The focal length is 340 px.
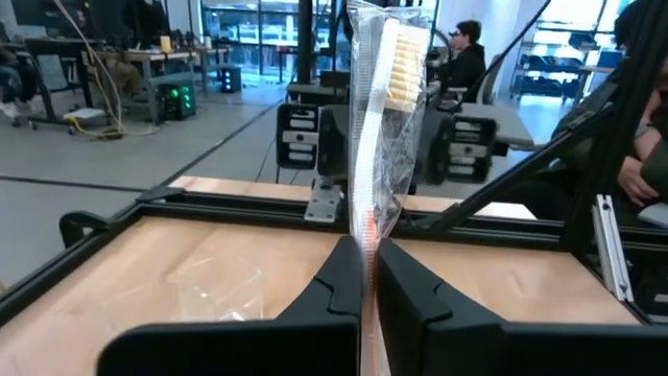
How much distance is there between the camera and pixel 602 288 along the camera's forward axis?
465 mm

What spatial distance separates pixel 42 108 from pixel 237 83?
8.154ft

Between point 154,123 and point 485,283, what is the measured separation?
4623 millimetres

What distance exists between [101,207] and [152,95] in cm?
241.8

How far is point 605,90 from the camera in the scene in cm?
47.3

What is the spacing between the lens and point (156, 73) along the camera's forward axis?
449.0 cm

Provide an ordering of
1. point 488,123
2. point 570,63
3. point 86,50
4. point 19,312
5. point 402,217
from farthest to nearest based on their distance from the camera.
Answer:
point 570,63, point 86,50, point 402,217, point 19,312, point 488,123

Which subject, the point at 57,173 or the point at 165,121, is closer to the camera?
the point at 57,173

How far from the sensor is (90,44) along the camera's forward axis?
379.7 cm

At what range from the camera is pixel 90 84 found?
413.4cm

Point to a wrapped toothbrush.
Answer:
[391,63]

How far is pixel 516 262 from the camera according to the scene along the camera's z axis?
511 millimetres

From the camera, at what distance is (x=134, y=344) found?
36 mm

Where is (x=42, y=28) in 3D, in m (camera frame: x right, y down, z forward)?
(-3.192, -1.762, 3.635)

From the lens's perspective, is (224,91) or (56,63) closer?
(56,63)

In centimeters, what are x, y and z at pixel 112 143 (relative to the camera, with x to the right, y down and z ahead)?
(-234.4, -49.7, 350.0)

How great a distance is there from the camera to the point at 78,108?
13.528ft

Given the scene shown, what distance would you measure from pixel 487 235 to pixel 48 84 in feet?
16.634
